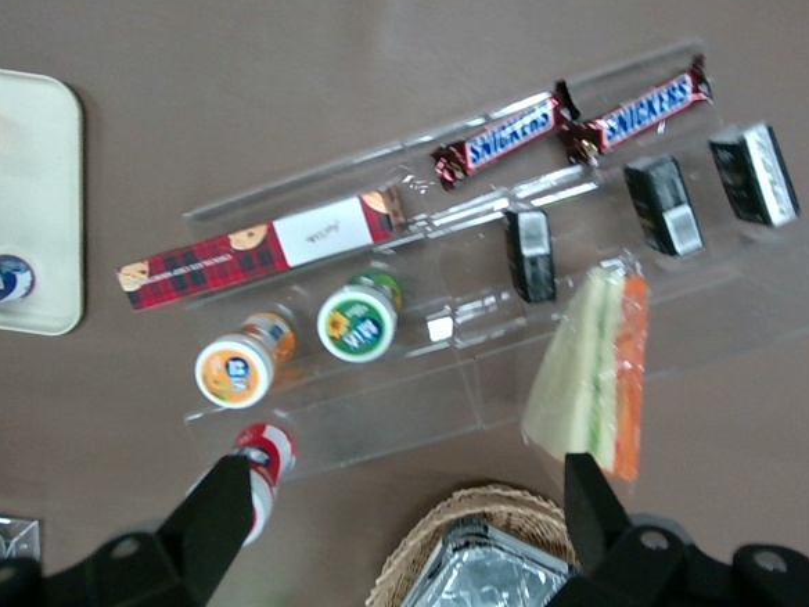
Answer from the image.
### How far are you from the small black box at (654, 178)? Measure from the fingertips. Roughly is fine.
roughly 31 cm

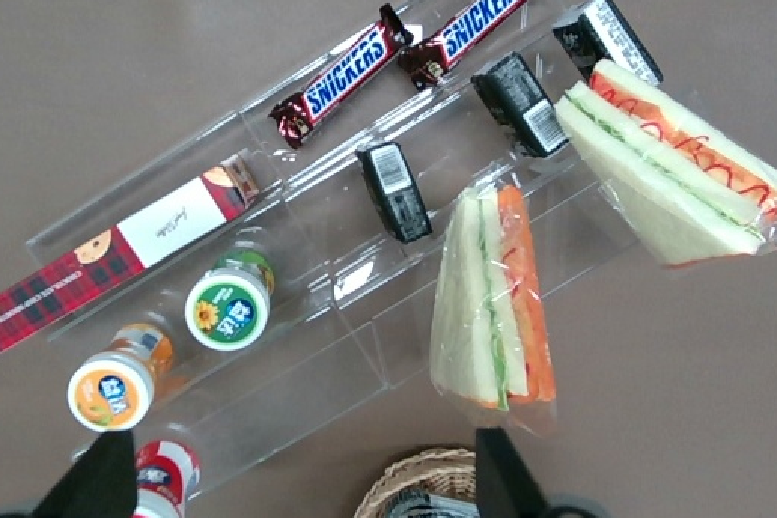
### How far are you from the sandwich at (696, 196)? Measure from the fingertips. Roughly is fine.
roughly 27 cm

